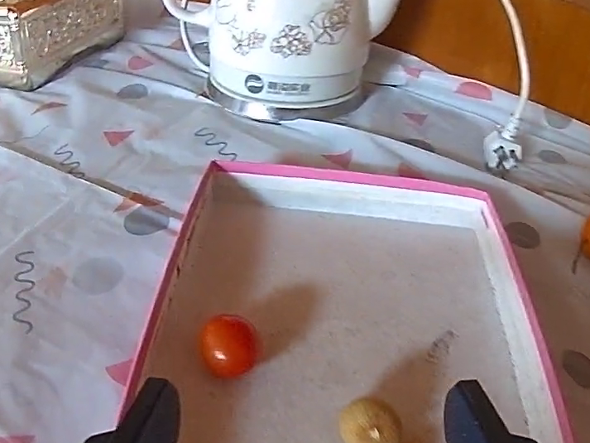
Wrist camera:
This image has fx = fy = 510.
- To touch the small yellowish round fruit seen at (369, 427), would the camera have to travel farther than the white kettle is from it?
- No
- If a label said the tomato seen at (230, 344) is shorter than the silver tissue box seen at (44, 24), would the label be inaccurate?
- No
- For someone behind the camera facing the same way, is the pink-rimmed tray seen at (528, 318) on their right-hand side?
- Yes
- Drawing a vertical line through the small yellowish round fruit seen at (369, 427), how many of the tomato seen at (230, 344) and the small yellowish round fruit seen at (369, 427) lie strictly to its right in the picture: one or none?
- None
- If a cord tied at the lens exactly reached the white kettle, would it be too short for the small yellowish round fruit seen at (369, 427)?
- No
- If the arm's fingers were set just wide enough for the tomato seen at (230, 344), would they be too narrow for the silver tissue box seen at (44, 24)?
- Yes
